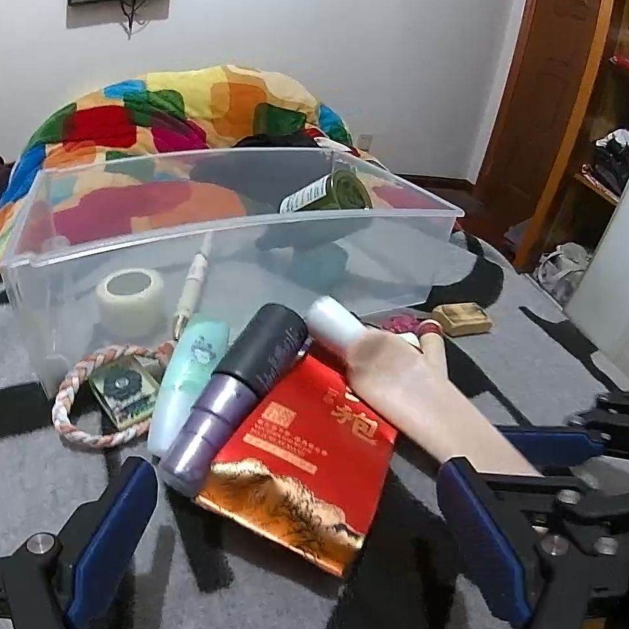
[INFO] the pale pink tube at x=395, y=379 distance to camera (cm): 16.9
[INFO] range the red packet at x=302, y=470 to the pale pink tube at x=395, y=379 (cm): 6.5
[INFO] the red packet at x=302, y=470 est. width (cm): 5.3
